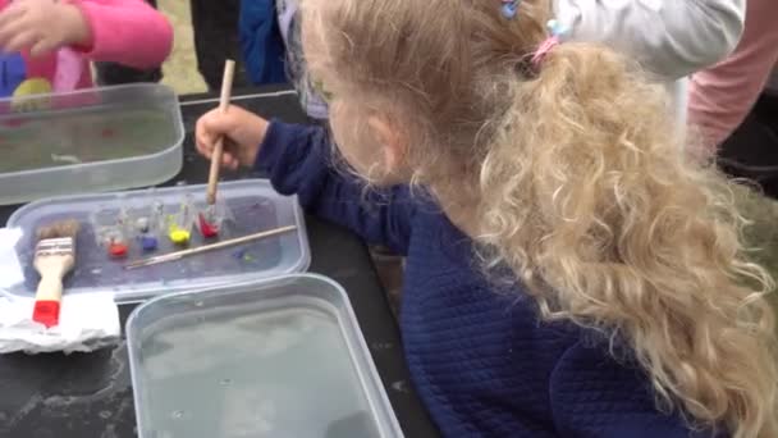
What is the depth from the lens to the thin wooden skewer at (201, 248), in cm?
91.2
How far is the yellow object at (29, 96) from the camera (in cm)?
109.0
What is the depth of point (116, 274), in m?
0.921
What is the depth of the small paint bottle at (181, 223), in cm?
93.6
